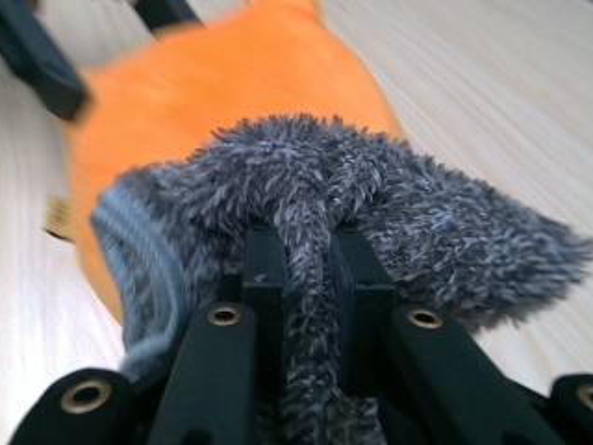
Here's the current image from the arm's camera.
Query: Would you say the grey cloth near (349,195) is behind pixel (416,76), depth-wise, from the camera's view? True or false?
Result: False
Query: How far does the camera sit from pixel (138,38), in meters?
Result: 0.311m
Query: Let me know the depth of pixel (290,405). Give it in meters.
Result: 0.076m
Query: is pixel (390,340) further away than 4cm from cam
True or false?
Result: True
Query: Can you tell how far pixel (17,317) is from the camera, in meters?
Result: 0.167m
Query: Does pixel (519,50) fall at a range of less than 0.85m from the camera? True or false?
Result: True
